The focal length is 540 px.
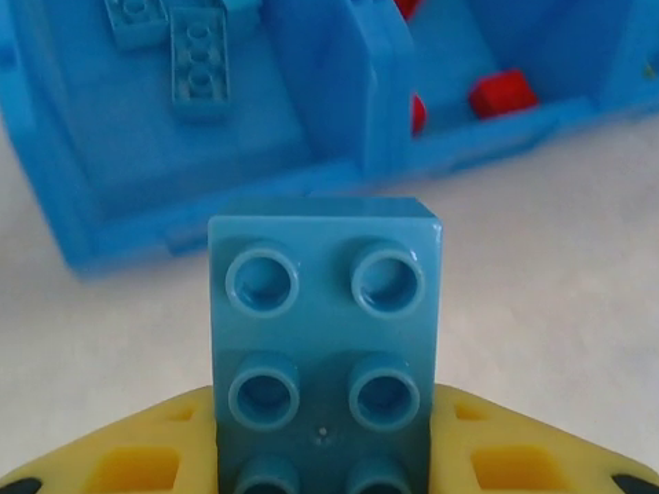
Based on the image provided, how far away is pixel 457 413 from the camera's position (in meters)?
0.081

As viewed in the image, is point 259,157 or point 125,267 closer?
point 125,267

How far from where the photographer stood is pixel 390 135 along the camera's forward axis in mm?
251

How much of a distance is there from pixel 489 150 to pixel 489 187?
4.7 centimetres

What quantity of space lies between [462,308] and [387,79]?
14.8 cm

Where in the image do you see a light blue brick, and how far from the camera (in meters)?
(325,365), 0.074 meters

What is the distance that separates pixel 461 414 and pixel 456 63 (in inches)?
12.92

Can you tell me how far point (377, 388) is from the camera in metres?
0.075

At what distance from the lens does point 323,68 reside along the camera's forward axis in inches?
10.53

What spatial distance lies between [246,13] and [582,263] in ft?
0.845

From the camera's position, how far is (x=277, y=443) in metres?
0.076

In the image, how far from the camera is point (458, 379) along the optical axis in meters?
0.303

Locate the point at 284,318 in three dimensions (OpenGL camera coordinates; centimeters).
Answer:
(-0.6, -0.9, -7.3)

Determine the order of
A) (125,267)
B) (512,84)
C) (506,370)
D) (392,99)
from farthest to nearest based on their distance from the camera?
1. (512,84)
2. (506,370)
3. (125,267)
4. (392,99)

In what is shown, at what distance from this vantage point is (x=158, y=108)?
30.9 cm

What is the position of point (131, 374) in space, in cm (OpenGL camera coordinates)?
(-9.8, -6.3, -26.8)

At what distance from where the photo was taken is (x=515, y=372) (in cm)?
31.1

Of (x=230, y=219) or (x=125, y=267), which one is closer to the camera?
(x=230, y=219)
